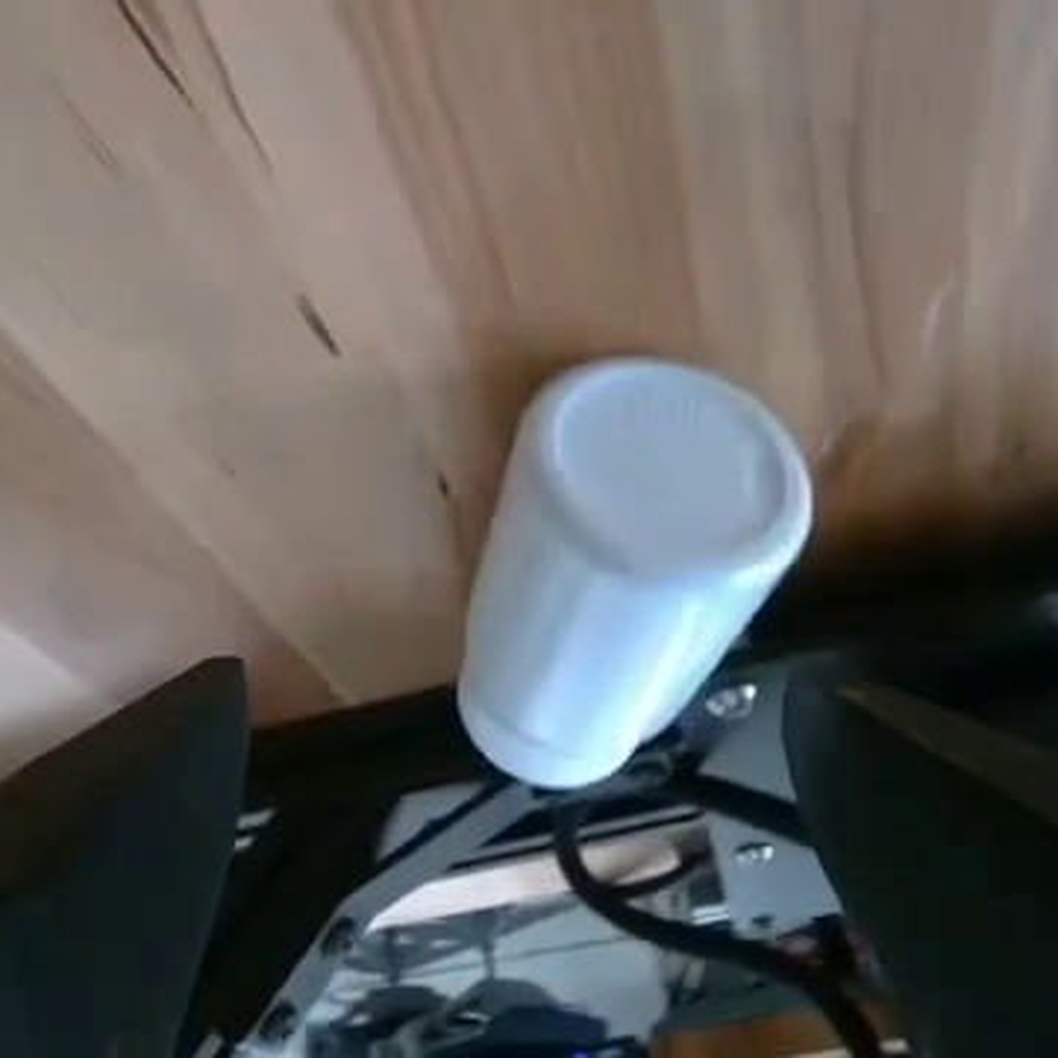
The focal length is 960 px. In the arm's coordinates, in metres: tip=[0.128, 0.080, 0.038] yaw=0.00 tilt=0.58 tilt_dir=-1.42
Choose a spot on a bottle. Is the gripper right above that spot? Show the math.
Bottle: at (627, 574)
Going straight down, the gripper lands at: (492, 433)
Offset right in the picture ~ 0.015 m
Offset up in the picture ~ -0.004 m
Picture right, in the arm's axes = (cos(yaw), sin(yaw)) = (cos(0.00), sin(0.00)) = (1.000, 0.000)
Picture up, in the arm's axes = (-sin(yaw), cos(yaw)) = (0.000, 1.000)
Move = offset right * picture right + offset up * picture up = 0.015 * (1.000, 0.000) + (-0.004) * (0.000, 1.000) = (0.015, -0.004) m
New position = tip + move = (0.128, 0.080) + (0.015, -0.004) = (0.143, 0.076) m
Length of the move = sqrt(0.015**2 + (-0.004)**2) = 0.016 m
Lined up (within 0.02 m)? 0.016 < 0.02, so yes
